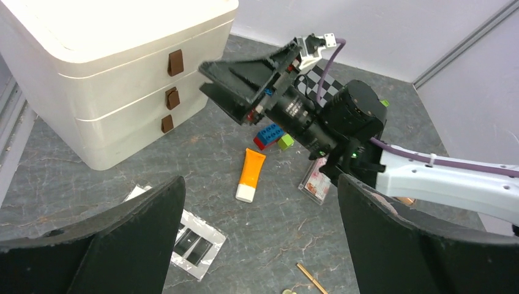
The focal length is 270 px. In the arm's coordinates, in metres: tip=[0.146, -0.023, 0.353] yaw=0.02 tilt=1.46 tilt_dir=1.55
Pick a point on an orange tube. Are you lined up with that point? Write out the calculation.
Orange tube: at (254, 158)
Going straight down, the gripper lands at: (184, 268)
Error right in the image ≈ 0.111 m
Error up in the image ≈ 0.218 m
Image right, in the arm's axes = (cos(yaw), sin(yaw)) = (cos(0.02), sin(0.02)) = (1.000, 0.020)
Image up, in the arm's axes = (-sin(yaw), cos(yaw)) = (-0.020, 1.000)
Move = error right × image right + error up × image up = 0.111 × (1.000, 0.020) + 0.218 × (-0.020, 1.000) = (0.107, 0.220) m
New position = tip + move = (0.146, -0.023) + (0.107, 0.220) = (0.253, 0.197) m
Length of the move = √(0.107² + 0.220²) = 0.245 m
Lined up (within 0.02 m)? 0.245 ≥ 0.02, so no
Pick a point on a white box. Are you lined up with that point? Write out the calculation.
White box: at (87, 49)
Going straight down, the gripper lands at: (184, 268)
Error right in the image ≈ -0.154 m
Error up in the image ≈ 0.166 m
Image right, in the arm's axes = (cos(yaw), sin(yaw)) = (cos(0.02), sin(0.02)) = (1.000, 0.020)
Image up, in the arm's axes = (-sin(yaw), cos(yaw)) = (-0.020, 1.000)
Move = error right × image right + error up × image up = -0.154 × (1.000, 0.020) + 0.166 × (-0.020, 1.000) = (-0.157, 0.163) m
New position = tip + move = (0.146, -0.023) + (-0.157, 0.163) = (-0.011, 0.140) m
Length of the move = √((-0.157)² + 0.163²) = 0.226 m
Lined up (within 0.02 m)? 0.226 ≥ 0.02, so no
